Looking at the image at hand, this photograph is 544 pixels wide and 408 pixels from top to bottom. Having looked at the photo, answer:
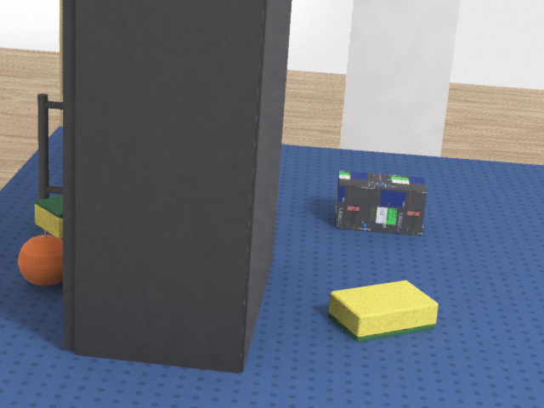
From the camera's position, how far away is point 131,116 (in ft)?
3.444

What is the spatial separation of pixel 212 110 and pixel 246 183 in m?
0.082

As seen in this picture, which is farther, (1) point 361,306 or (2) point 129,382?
(1) point 361,306

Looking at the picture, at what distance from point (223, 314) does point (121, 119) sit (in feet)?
0.774

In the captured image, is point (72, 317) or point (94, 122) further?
point (72, 317)

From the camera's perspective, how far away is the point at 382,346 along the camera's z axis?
1.219m

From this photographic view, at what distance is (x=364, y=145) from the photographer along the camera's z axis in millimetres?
3425

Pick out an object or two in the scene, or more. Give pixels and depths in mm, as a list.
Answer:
- sponge (382, 310): 1230 mm

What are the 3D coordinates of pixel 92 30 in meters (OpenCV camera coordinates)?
(-0.178, -0.172, 1.024)

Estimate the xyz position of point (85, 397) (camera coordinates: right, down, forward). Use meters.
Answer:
(-0.192, 0.199, 1.069)

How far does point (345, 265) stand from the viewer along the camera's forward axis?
4.717ft

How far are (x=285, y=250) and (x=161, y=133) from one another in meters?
0.463

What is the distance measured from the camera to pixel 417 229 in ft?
5.117

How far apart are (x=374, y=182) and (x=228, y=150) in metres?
0.547

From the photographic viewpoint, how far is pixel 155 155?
106.1 centimetres

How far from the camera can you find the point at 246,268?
1097mm

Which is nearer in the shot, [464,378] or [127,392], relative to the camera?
[127,392]

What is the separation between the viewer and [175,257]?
43.21 inches
